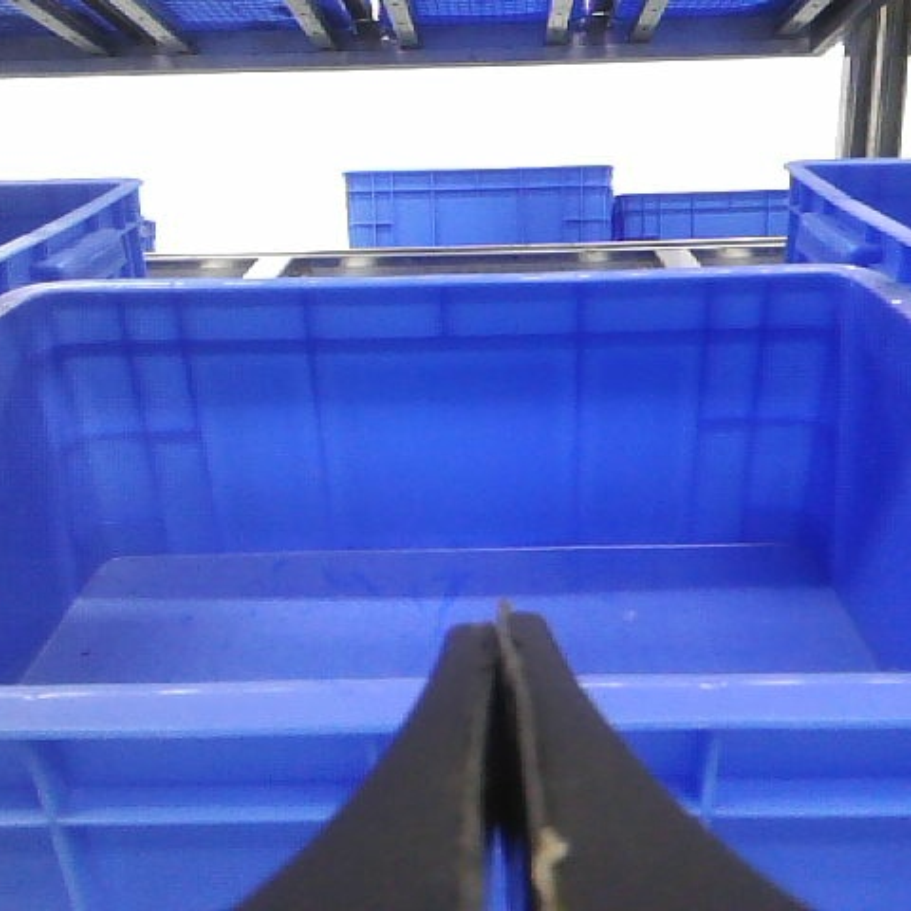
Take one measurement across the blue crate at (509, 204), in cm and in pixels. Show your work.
True span ≈ 42.1 cm
Edges: (348, 210), (612, 203)
Apparent span = √((612 - 348)² + (210 - 203)²) = 264 px
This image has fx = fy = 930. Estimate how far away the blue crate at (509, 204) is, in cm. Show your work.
Depth = focal length · true span / apparent span = 930 · 42.1 / 264 = 148.3 cm
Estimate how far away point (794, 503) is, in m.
0.519
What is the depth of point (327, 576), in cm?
51.3
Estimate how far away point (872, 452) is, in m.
0.441
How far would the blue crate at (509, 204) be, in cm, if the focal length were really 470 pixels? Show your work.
Depth = focal length · true span / apparent span = 470 · 42.1 / 264 = 75.0 cm
